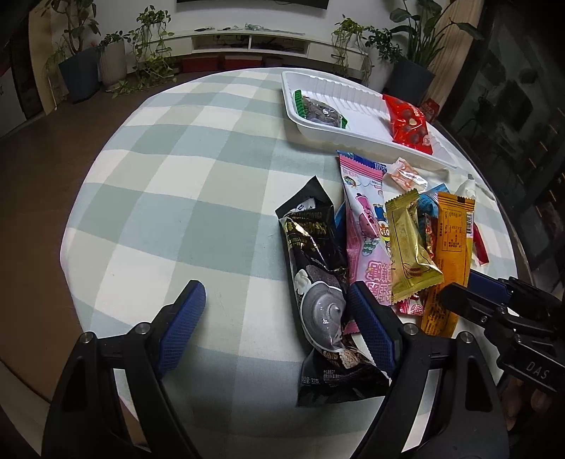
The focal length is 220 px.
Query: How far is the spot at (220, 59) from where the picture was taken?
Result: 144.1 cm.
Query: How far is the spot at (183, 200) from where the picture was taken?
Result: 16.5 cm.
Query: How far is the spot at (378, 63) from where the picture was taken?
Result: 138.3 cm.
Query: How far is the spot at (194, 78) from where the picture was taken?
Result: 138.1 cm.
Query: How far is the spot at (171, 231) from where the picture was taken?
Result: 14.8 cm.
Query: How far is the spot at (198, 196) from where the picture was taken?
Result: 16.9 cm.
